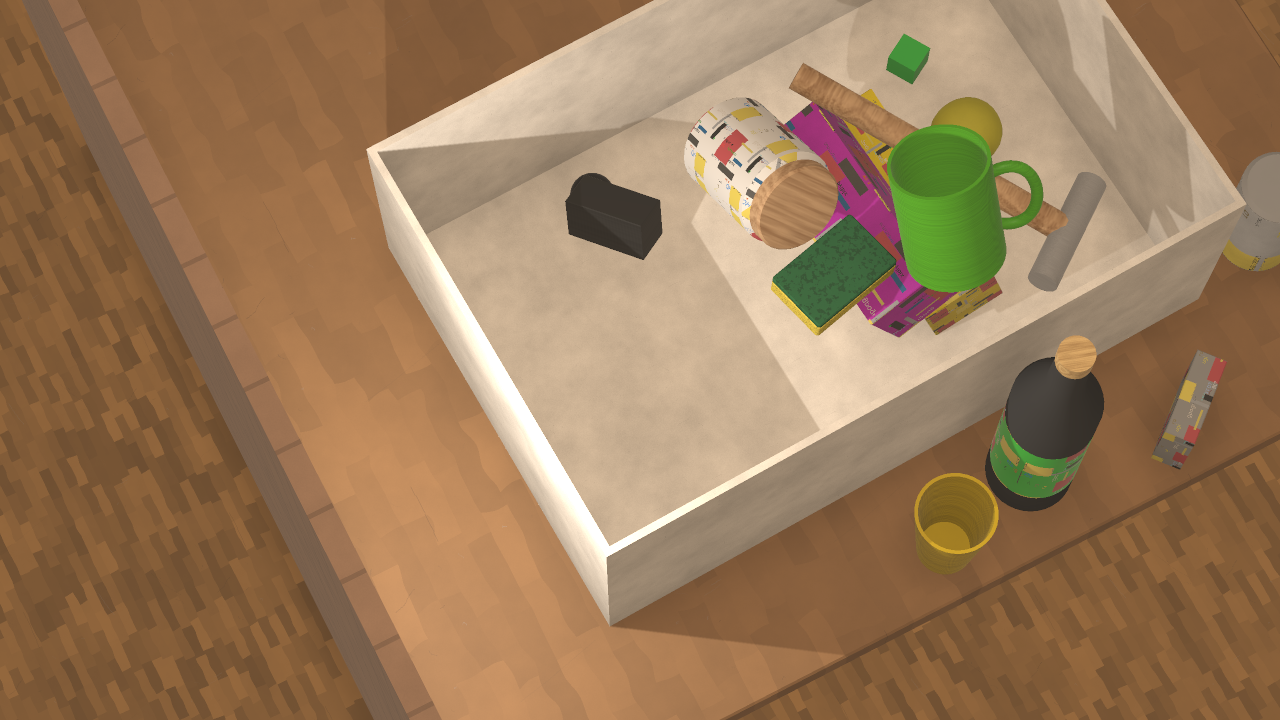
Q: How far off is the bottle at (1046, 428) from whoever took this picture? Answer in centimetres. Round it.
A: 233 cm
Q: What's the camera depth reading for the cup at (953, 521)? Answer in centimetres. Round it.
A: 250 cm
Q: is the sponge at (833, 274) more distant from the lens than the spot at pixel (1265, 30)
True or false?
A: False
Q: If I'm looking through this camera, how far away is the hammer at (1010, 196)? Answer in centimetres. Round it.
A: 247 cm
Q: what depth is the spot at pixel (454, 224) at
Answer in centimetres. Round it.
A: 260 cm
